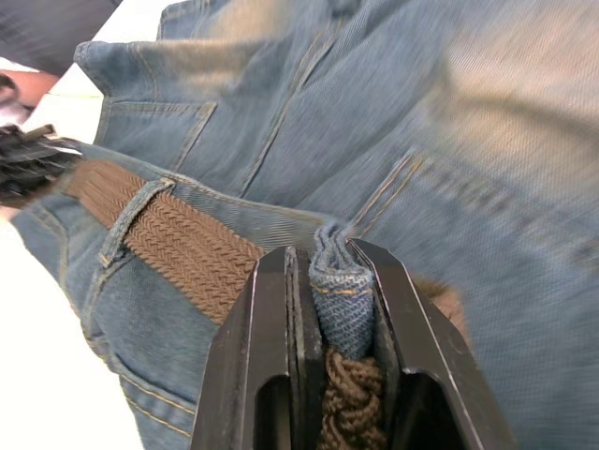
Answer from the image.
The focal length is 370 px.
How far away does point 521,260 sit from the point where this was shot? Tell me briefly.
Approximately 11.1 centimeters.

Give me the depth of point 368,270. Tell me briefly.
Around 7.2 centimeters.

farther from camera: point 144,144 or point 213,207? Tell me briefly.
Point 144,144, it's more distant.

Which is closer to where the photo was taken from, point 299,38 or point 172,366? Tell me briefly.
The closer one is point 172,366.

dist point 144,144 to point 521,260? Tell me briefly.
Looks like 26.2 centimeters.

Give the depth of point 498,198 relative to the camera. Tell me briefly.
It's about 12.4 centimeters away.

